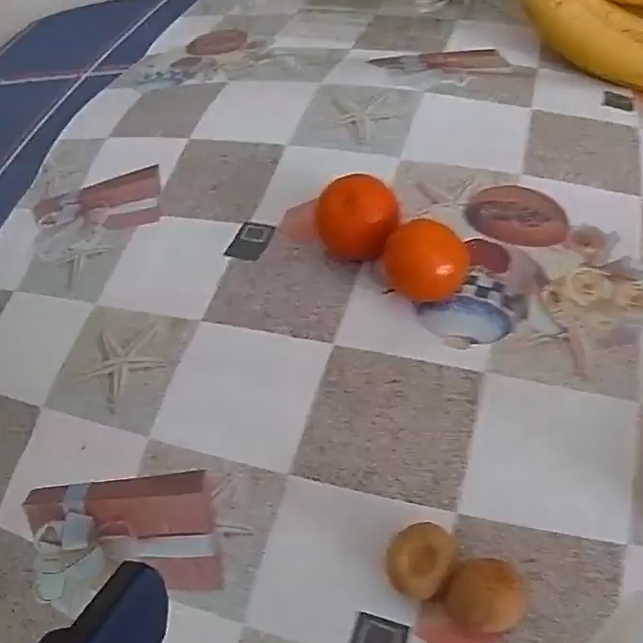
Prompt: How far would I have to move to get from the orange at x=355, y=210 to the round brown fruit at x=420, y=560 in a straight line?
Response: approximately 14.8 cm

Prompt: How much distance separates the camera from the round brown fruit at x=420, y=560?
Response: approximately 18.7 cm

Prompt: Could you tell me the width of the round brown fruit at x=420, y=560?
Response: approximately 2.2 cm

Prompt: please estimate depth for the orange at x=355, y=210
Response: approximately 24.5 cm

